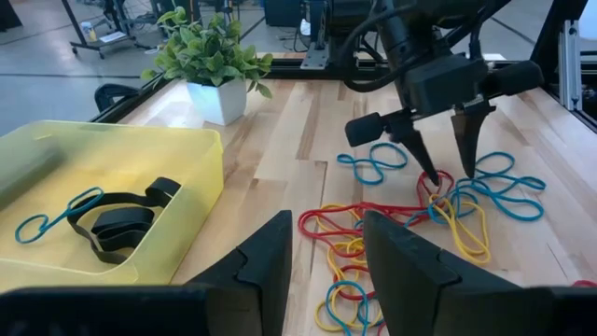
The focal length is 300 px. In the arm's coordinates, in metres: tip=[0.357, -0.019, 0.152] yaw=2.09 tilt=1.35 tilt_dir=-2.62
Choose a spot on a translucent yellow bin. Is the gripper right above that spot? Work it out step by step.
Translucent yellow bin: at (65, 158)
Going straight down, the gripper lands: below the picture
Offset right in the picture: about -0.319 m
Offset up in the picture: about 0.256 m
Picture right, in the arm's axes = (cos(yaw), sin(yaw)) = (cos(2.09), sin(2.09)) = (-0.496, 0.868)
Picture up, in the arm's axes = (-sin(yaw), cos(yaw)) = (-0.868, -0.496)
Move = offset right * picture right + offset up * picture up = -0.319 * (-0.496, 0.868) + 0.256 * (-0.868, -0.496) = (-0.064, -0.404) m
Target = tip + move = (0.357, -0.019) + (-0.064, -0.404) = (0.293, -0.423) m
Length of the move = sqrt((-0.064)^2 + (-0.404)^2) = 0.409 m
Lined up (within 0.02 m)? 0.409 >= 0.02, so no
